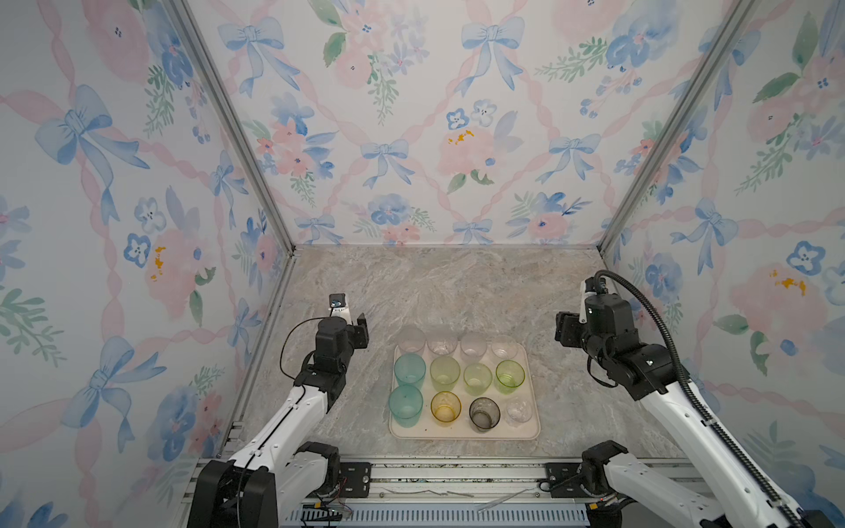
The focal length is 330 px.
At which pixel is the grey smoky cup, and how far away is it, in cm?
(484, 414), 84.5 cm
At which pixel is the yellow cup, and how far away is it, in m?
(446, 408), 0.857 m
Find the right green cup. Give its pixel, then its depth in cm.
(510, 373), 90.6 cm
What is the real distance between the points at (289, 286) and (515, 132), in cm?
88.3
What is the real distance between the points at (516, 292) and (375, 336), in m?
0.493
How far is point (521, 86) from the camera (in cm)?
86.5
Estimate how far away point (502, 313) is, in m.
1.065
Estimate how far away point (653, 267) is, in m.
1.022
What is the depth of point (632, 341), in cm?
54.5
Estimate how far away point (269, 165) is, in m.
1.024
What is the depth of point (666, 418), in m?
0.469
